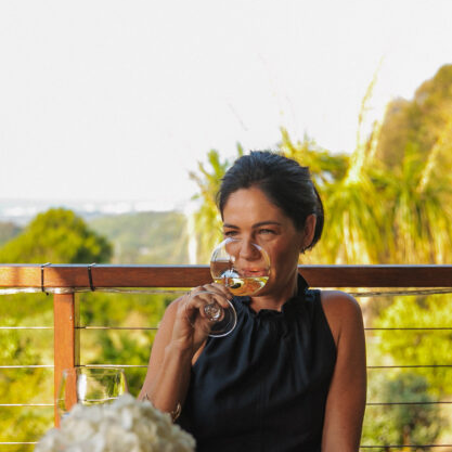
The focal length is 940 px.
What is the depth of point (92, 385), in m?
1.290
